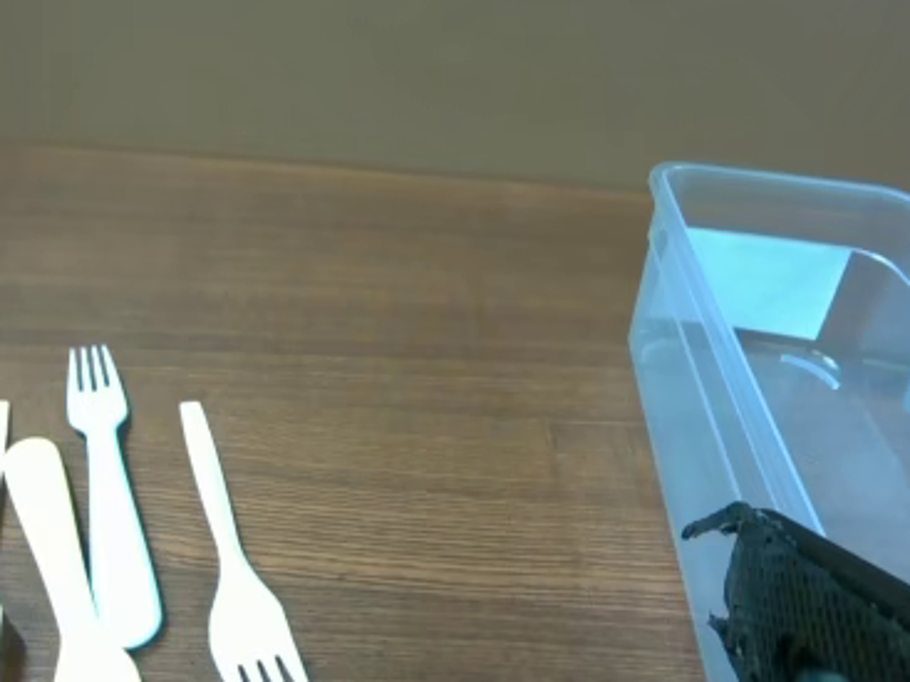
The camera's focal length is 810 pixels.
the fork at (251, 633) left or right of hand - left
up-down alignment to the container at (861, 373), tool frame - down 16.5 cm
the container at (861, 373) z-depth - 41.9 cm
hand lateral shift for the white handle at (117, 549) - left 8.4 cm
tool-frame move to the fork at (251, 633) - left 3.2 cm, down 15.8 cm, forward 11.6 cm
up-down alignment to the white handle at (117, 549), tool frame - down 15.0 cm
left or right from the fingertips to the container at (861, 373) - right
